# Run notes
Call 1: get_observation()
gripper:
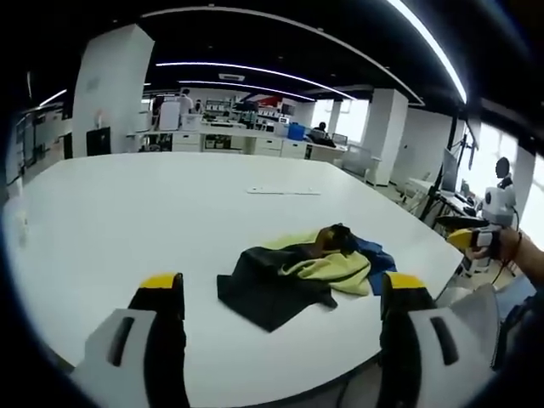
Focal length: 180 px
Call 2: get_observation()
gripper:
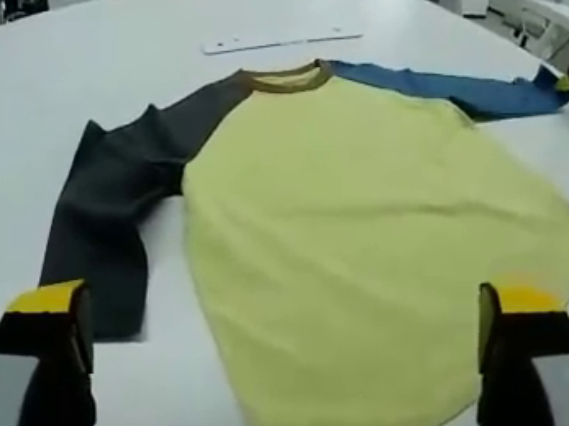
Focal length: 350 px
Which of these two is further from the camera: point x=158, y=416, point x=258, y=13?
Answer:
point x=258, y=13
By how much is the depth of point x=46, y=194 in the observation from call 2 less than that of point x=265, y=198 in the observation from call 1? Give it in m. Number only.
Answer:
0.324
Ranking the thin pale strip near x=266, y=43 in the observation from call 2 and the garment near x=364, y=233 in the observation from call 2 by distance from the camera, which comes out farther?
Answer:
thin pale strip
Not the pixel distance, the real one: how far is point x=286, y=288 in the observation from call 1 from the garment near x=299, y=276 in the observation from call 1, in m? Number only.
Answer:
0.032
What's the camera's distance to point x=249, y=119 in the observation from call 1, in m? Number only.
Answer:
5.424
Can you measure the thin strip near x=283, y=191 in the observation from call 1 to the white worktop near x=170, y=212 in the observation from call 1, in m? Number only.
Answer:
0.409
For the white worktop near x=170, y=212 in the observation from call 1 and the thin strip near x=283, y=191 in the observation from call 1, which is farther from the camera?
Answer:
thin strip
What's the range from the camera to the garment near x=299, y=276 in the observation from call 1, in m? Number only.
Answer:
0.293
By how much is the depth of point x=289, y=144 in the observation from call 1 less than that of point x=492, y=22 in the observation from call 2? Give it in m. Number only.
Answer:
0.773
